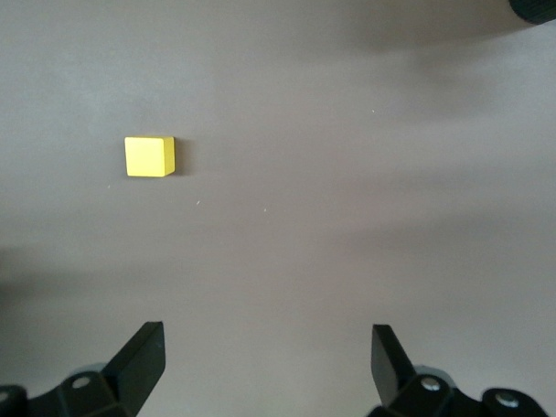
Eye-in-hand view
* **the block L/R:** left
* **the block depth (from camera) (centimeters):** 45.7
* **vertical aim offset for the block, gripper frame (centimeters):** up 8.7
